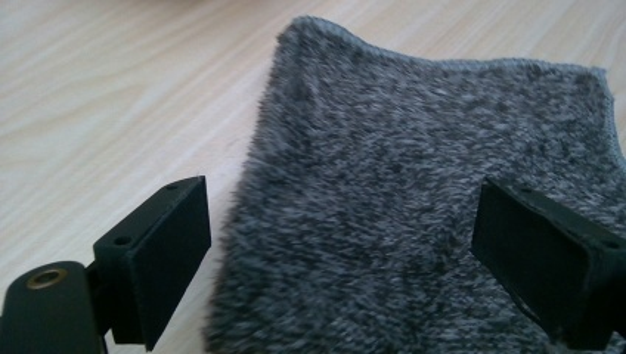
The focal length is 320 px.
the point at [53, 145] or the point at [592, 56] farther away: point at [592, 56]
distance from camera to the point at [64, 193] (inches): 5.4
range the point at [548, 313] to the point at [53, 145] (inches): 7.6
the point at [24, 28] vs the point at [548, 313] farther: point at [24, 28]
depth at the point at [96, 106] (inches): 6.2
